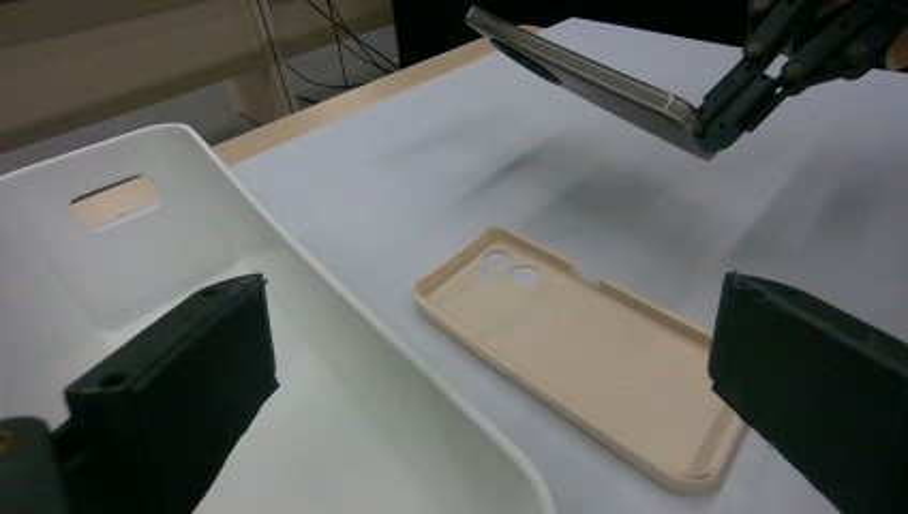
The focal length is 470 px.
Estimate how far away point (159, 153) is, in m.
0.252
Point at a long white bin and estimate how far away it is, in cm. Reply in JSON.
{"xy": [367, 440], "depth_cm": 20.8}
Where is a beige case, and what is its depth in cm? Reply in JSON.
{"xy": [607, 356], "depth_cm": 23.4}
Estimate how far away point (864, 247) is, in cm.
28.2
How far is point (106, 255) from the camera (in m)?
0.257
